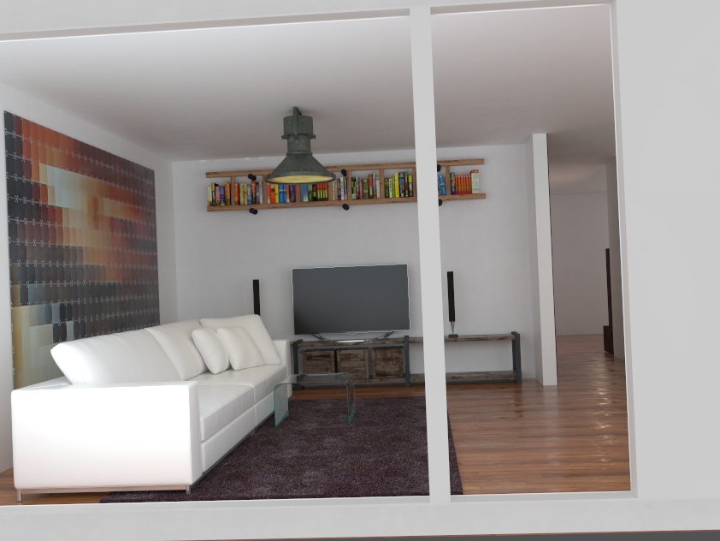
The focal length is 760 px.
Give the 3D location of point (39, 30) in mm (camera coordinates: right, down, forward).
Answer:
(-1395, -1045, 3340)

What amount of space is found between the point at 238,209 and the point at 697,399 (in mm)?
5875

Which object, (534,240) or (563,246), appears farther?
(563,246)

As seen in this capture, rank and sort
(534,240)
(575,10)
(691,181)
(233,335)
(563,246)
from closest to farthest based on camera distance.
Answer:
(691,181), (575,10), (233,335), (534,240), (563,246)

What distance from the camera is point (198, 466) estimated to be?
415 centimetres

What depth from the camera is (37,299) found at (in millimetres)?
5339

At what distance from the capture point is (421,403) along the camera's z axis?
6605 millimetres

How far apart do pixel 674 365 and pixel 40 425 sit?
3.19 m

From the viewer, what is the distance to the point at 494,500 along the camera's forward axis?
10.4 feet

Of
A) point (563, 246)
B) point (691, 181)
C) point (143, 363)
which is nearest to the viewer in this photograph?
point (691, 181)

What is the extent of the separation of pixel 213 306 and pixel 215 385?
303 centimetres

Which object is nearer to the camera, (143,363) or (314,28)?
(314,28)

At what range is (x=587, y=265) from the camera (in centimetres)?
1347

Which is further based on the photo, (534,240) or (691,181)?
(534,240)

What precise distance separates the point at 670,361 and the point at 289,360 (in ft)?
14.4

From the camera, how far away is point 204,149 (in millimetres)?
7720

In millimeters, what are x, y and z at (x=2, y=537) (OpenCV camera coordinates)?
(-1599, 1193, 3431)

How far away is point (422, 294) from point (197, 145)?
4852 mm

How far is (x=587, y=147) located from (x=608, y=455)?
4786mm

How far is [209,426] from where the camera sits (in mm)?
4388

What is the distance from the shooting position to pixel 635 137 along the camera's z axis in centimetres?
312

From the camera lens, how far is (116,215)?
6785mm

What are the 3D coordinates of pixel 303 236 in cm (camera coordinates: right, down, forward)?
(-61, -37, 827)
